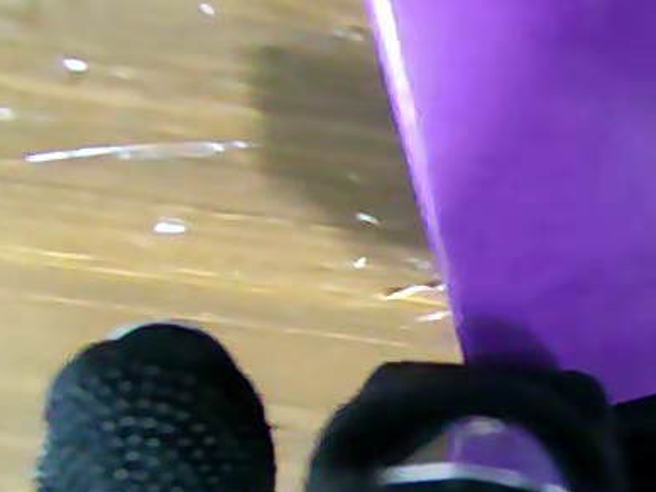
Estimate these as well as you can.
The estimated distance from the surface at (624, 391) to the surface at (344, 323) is 5.3 cm.
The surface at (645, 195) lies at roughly 9.2 cm from the camera.
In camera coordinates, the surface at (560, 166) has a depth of 9.1 cm.
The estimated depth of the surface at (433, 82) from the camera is 8.7 cm.
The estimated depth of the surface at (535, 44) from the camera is 8.3 cm.
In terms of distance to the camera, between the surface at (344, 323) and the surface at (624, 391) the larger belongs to the surface at (344, 323).
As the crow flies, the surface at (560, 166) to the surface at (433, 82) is 1.5 cm.
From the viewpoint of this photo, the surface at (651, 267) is 9.8 cm away.
